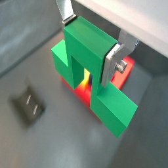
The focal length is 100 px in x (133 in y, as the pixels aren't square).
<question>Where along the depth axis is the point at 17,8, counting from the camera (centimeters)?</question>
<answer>50.8 centimeters</answer>
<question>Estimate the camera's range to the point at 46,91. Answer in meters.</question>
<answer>0.452 meters</answer>
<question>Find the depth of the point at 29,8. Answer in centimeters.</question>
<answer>53.9 centimeters</answer>
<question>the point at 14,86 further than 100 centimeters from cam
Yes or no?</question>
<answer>No</answer>
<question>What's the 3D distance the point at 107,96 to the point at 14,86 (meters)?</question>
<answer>0.470 meters</answer>
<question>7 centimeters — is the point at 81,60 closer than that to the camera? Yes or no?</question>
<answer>No</answer>
